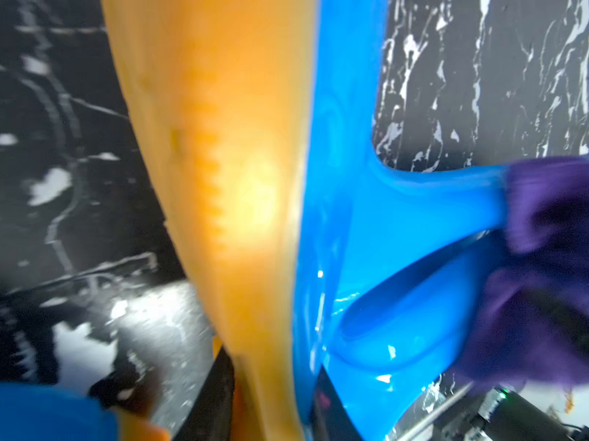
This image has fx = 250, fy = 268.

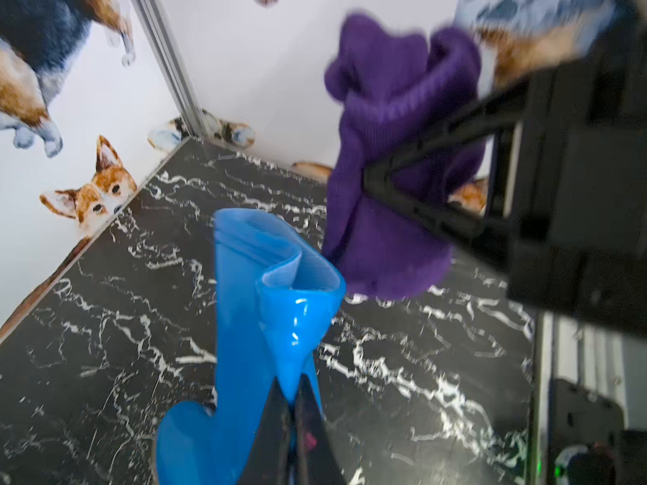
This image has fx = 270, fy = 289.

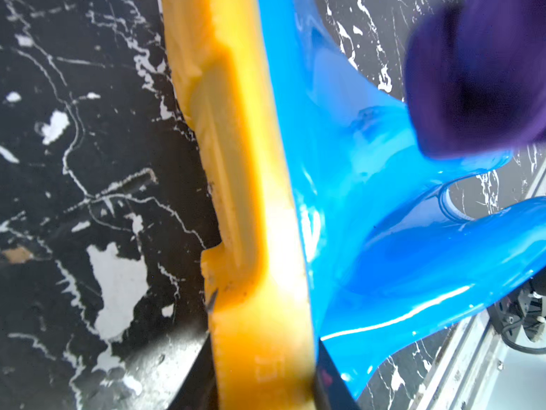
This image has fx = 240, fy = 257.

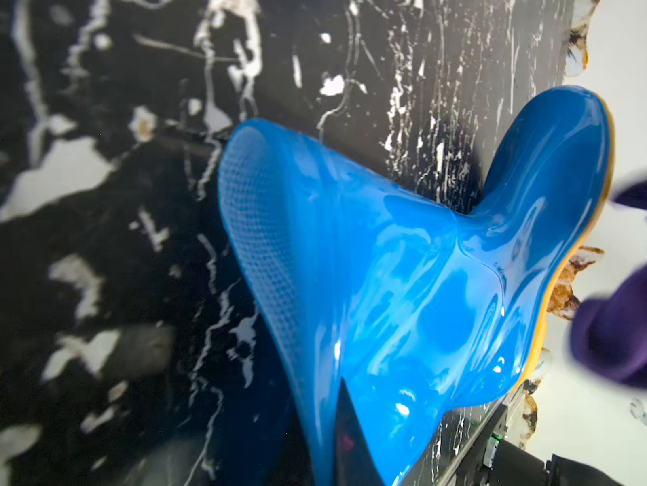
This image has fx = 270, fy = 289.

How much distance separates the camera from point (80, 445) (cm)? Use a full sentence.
Point (80, 445) appears at a camera distance of 7.3 centimeters.
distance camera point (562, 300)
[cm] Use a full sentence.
The distance from the camera to point (562, 300) is 56.0 centimeters.
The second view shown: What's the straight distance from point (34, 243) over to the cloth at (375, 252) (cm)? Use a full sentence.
The Euclidean distance from point (34, 243) to the cloth at (375, 252) measures 54.7 centimeters.
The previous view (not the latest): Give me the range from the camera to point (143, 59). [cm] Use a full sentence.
The estimated depth of point (143, 59) from the camera is 11.9 centimeters.
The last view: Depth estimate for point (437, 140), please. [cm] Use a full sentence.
The photo places point (437, 140) at a depth of 18.8 centimeters.
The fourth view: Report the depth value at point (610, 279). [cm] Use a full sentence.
The distance from the camera to point (610, 279) is 51.3 centimeters.
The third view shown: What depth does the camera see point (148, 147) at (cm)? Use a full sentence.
Point (148, 147) has a depth from the camera of 11.9 centimeters.
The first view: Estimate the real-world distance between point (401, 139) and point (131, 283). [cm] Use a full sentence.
The straight-line distance between point (401, 139) and point (131, 283) is 16.0 centimeters.
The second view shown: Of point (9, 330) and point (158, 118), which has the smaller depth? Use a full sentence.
Looking at point (9, 330) and point (158, 118), the camera sits closer to point (9, 330).
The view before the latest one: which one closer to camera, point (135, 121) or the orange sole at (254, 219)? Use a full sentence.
Between point (135, 121) and the orange sole at (254, 219), the one closer to the camera is the orange sole at (254, 219).
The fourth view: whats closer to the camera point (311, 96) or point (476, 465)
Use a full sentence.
Of the two, point (311, 96) and point (476, 465), the one nearest the camera is point (311, 96).
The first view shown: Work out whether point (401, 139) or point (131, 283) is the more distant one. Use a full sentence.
Of the two, point (401, 139) and point (131, 283), the farther is point (401, 139).
